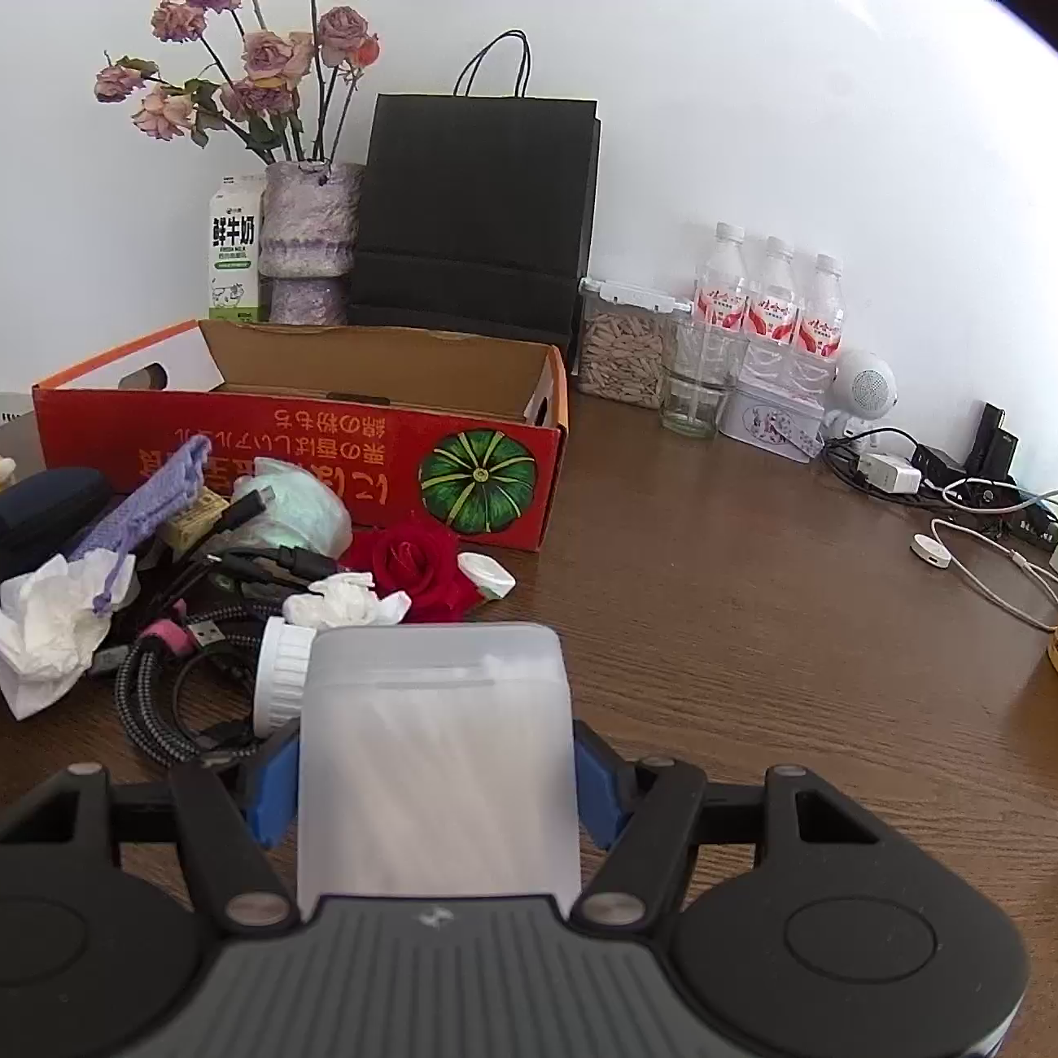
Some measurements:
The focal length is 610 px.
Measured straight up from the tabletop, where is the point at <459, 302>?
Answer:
around 8.1 cm
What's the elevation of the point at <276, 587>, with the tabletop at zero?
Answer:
around 2.9 cm
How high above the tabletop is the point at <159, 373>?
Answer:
around 4.4 cm
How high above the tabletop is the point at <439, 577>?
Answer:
around 2.9 cm
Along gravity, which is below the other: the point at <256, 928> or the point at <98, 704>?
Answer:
the point at <98, 704>
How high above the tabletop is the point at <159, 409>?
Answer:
around 6.2 cm
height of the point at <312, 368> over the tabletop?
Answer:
around 3.0 cm
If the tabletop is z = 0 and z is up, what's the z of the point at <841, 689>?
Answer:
around 0.0 cm
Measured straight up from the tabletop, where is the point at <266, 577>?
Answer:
around 3.3 cm
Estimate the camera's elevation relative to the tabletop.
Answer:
around 16.3 cm
